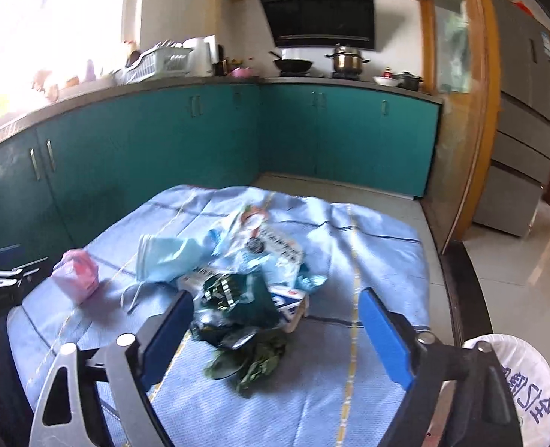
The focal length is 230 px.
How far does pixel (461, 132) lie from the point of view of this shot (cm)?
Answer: 84.8 centimetres
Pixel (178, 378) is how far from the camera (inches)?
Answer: 6.1 inches
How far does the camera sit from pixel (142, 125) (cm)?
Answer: 69.9 centimetres
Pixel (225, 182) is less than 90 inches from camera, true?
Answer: yes
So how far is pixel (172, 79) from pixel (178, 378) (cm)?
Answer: 101.0 centimetres
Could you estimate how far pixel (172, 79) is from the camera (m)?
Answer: 0.750 metres
